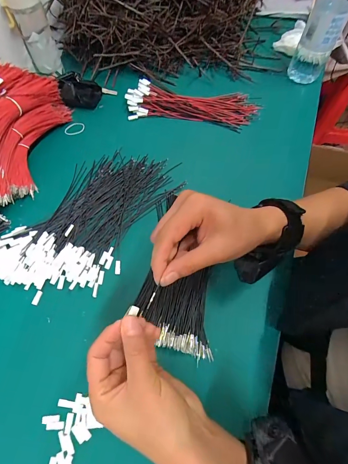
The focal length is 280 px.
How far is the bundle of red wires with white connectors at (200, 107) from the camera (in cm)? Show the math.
Edges: (124, 98), (259, 109)
True size: about 27.1 cm
Apparent size = sqrt((259 - 124)^2 + (109 - 98)^2) = 135 px
Distance = focal length * true size / apparent size = 280 * 27.1 / 135 = 56.2 cm
